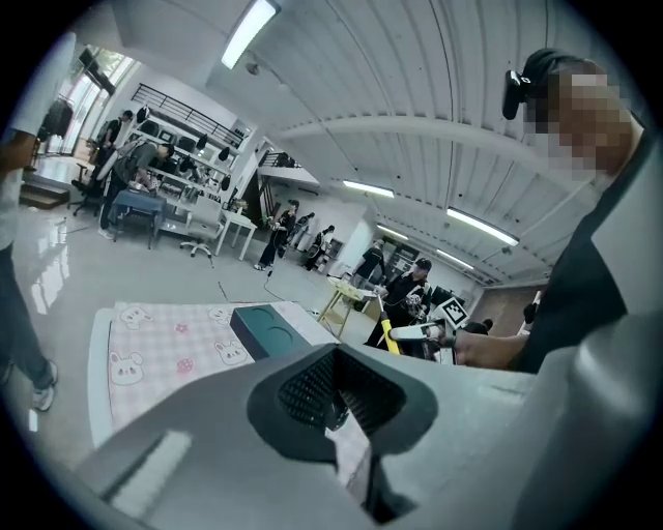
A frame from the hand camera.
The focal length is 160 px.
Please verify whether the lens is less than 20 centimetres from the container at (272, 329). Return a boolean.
False
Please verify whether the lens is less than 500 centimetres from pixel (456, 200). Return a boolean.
True
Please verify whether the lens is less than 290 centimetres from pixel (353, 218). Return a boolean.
False
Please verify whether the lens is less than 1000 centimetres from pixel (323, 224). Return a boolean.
True
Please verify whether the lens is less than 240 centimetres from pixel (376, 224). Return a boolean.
False
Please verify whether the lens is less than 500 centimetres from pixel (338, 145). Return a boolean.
True
